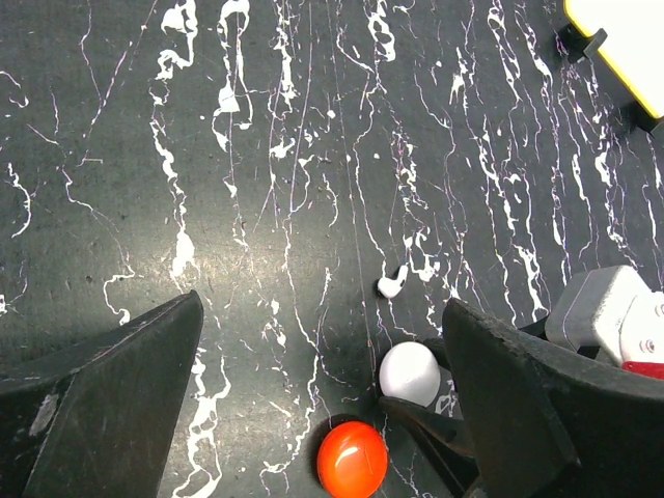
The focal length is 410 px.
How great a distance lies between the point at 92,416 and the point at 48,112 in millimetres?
214

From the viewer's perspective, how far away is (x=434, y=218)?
347 millimetres

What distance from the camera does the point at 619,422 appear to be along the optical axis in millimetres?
57

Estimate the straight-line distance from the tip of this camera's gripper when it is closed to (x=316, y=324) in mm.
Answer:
139

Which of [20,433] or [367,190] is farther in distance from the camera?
[367,190]

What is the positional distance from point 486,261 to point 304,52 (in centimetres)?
23.6

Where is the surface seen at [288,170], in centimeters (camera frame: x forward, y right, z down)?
(29.1, -2.5, -5.8)

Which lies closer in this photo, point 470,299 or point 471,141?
point 470,299

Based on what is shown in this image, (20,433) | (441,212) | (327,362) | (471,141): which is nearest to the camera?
(20,433)

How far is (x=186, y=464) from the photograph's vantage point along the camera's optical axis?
0.236m

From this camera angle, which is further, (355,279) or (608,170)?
(608,170)

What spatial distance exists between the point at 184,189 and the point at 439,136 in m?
0.228

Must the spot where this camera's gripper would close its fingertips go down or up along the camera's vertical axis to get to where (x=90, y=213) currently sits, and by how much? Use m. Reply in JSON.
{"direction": "up", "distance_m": 0.041}

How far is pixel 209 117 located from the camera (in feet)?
0.885

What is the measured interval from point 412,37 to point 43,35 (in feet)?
0.933

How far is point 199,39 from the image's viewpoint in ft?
0.900

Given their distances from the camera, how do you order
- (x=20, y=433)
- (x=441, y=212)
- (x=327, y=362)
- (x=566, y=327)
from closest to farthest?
1. (x=20, y=433)
2. (x=566, y=327)
3. (x=327, y=362)
4. (x=441, y=212)

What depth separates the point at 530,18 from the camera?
45.3 centimetres

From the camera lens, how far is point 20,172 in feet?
0.715

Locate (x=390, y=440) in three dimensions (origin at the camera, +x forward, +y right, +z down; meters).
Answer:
(0.298, 0.049, 0.139)

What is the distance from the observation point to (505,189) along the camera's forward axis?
393 millimetres

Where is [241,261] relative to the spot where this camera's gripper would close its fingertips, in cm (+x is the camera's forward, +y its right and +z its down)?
(11.7, -5.3, -1.2)

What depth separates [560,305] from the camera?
0.174 meters

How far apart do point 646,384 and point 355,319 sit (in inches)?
9.24

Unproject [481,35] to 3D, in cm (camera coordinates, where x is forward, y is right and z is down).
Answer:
(40.9, 16.0, -22.0)

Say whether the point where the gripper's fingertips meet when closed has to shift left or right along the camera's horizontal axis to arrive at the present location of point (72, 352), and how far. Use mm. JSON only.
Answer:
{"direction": "left", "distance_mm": 55}

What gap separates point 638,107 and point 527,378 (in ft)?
2.008
